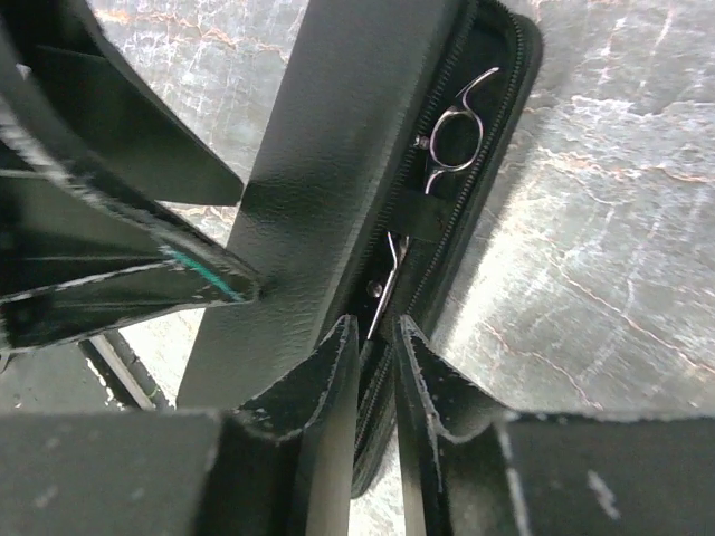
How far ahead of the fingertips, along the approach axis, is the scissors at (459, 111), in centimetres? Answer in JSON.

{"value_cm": 8.8}

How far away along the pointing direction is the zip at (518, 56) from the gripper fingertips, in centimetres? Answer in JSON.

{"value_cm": 9.4}

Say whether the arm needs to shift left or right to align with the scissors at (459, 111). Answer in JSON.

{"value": "right"}

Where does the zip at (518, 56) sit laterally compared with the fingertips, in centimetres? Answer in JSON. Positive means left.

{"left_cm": -5.3}

